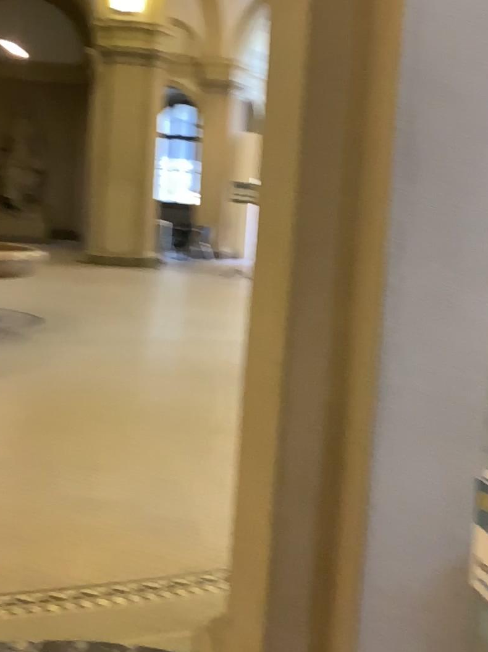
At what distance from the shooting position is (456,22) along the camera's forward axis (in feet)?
7.58

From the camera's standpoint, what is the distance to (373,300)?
2.41m

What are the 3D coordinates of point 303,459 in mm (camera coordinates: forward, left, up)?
(2593, -157, -346)

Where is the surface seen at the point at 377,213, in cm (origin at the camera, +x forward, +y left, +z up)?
(240, -33, 28)

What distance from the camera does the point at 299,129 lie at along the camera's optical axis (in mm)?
2514

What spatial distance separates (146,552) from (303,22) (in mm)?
2590

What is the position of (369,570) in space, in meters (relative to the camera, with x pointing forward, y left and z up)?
(2.47, -0.31, -0.60)

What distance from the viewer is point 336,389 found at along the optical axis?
2.56m

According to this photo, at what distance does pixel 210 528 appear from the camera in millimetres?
4573

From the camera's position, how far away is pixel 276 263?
2.62 metres

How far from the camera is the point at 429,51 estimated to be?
2310 millimetres

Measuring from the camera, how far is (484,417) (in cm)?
243

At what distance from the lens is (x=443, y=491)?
2.46m
